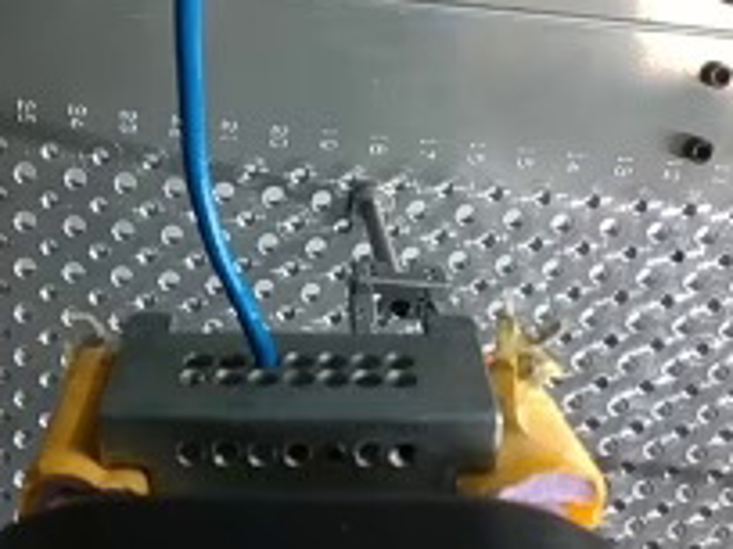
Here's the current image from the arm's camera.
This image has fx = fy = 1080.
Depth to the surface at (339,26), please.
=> Estimated at 445 mm.
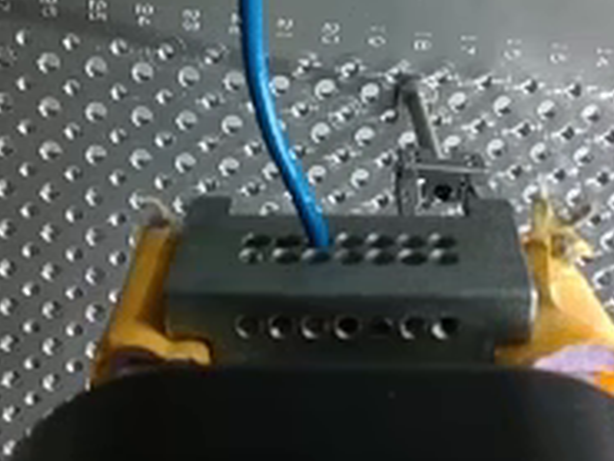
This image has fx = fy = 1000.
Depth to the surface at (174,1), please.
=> Estimated at 450 mm.
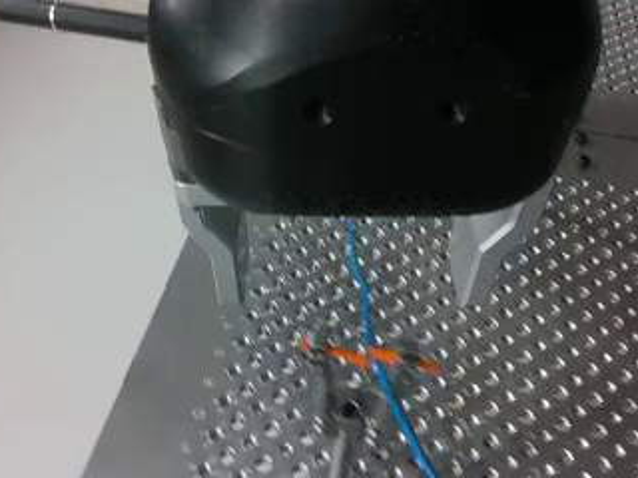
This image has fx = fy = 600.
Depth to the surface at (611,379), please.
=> Estimated at 368 mm.
